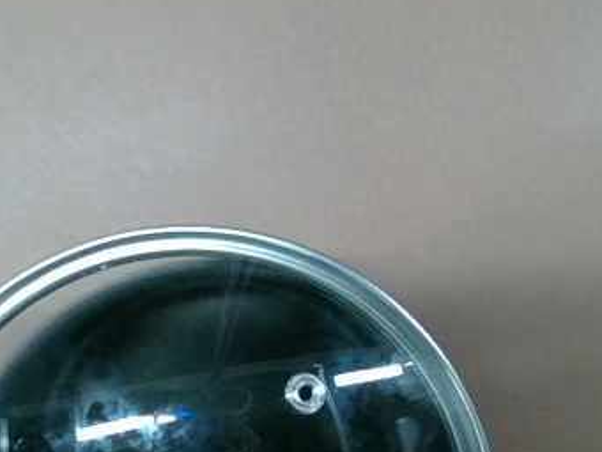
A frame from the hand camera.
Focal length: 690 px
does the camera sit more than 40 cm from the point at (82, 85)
no
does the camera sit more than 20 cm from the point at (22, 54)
yes
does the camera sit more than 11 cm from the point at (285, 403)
yes
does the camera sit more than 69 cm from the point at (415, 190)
no
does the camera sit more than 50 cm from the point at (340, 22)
no
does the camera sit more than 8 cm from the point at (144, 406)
yes
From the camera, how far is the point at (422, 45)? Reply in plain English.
I'd say 30.2 cm.
